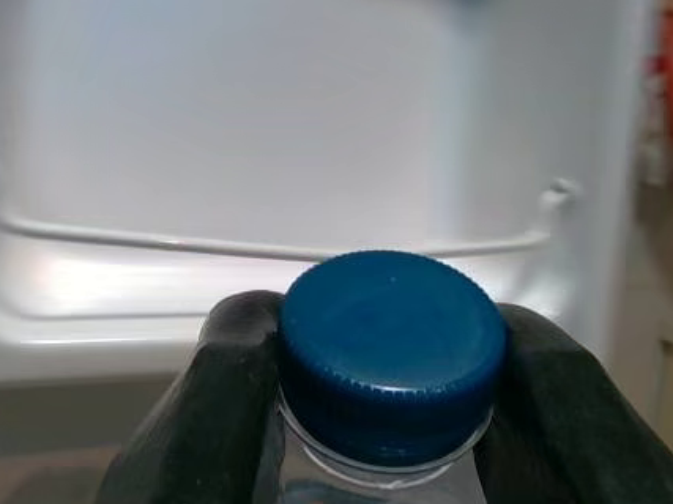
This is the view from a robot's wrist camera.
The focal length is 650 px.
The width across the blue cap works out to 0.026m.
